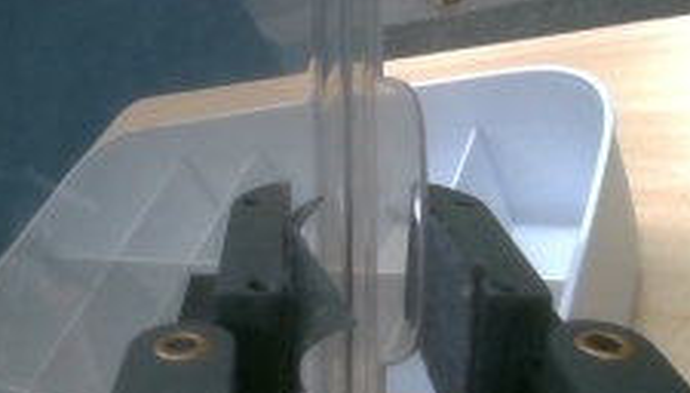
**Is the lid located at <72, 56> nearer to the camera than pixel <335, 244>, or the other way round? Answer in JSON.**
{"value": "pixel <335, 244>"}

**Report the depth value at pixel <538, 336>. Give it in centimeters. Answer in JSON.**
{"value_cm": 7.5}

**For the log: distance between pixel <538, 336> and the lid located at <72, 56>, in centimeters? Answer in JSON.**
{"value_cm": 17.1}

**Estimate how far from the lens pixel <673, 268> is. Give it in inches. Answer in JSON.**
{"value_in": 10.5}

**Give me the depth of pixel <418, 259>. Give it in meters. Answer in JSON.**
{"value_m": 0.095}

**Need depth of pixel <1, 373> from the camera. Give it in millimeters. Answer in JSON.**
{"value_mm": 227}

